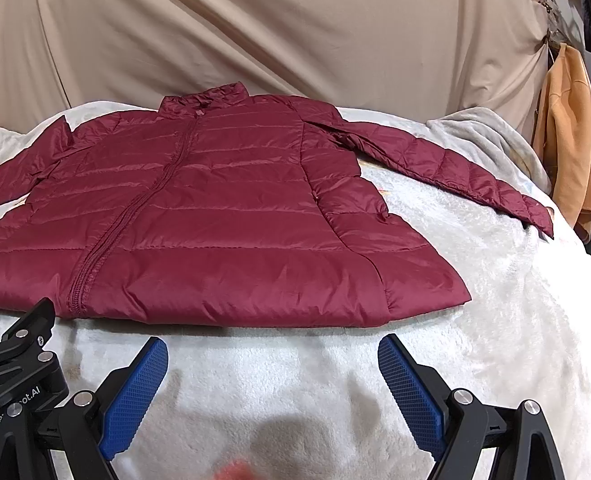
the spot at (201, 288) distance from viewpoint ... 17 cm
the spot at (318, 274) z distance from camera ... 20 cm
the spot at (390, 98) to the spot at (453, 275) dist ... 59 cm
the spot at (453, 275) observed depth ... 23 cm
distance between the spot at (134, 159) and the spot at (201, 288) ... 31 cm
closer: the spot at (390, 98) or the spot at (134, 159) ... the spot at (134, 159)
